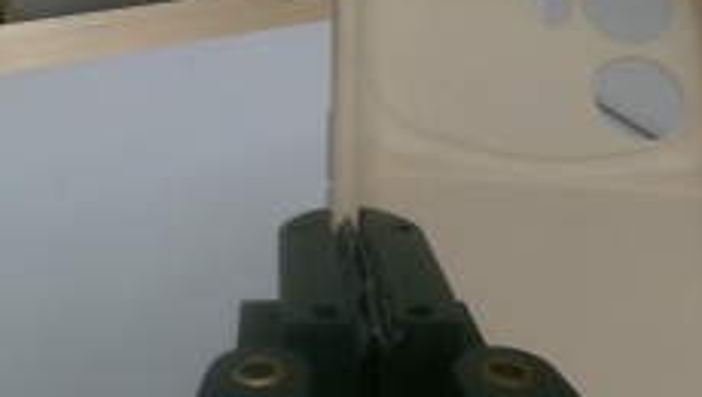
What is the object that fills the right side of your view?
A beige phone case
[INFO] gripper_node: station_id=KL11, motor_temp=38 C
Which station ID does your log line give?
The station ID is KL11.
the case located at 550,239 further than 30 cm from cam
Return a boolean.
false
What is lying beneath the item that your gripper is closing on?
A plain white surface
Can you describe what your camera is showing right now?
My dark gripper jaws are at the edge of a beige phone case with camera cutouts, over a white surface with a light wooden edge behind it.
